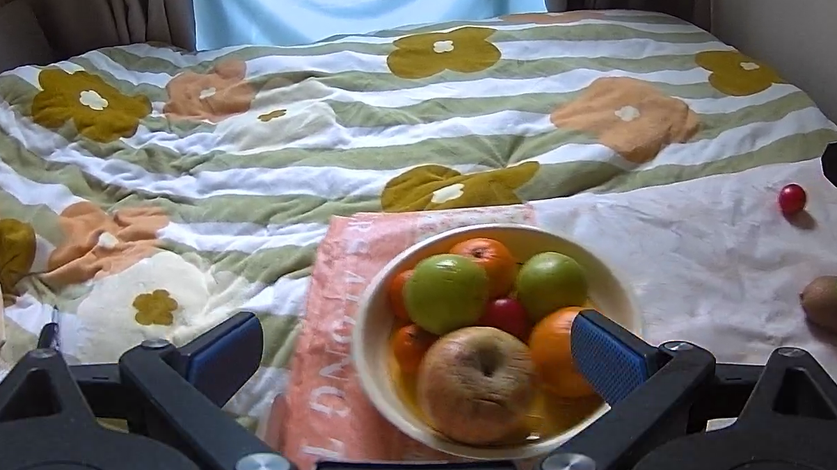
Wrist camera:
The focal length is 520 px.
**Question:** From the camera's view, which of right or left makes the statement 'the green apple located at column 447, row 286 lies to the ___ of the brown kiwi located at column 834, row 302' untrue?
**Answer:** right

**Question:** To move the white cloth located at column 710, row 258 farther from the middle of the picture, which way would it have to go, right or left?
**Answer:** right

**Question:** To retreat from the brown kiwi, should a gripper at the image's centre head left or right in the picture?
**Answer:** left

